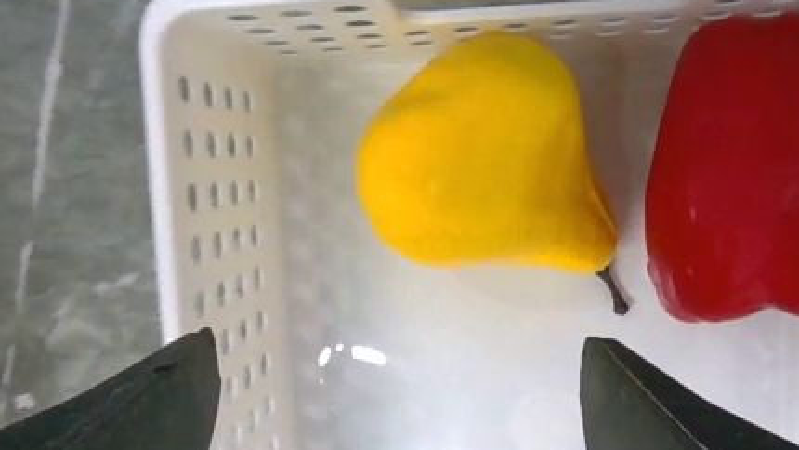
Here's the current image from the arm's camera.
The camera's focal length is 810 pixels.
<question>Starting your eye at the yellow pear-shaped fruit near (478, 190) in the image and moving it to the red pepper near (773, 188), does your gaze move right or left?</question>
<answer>Right</answer>
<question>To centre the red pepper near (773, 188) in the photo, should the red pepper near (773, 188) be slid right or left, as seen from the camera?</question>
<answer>Left</answer>
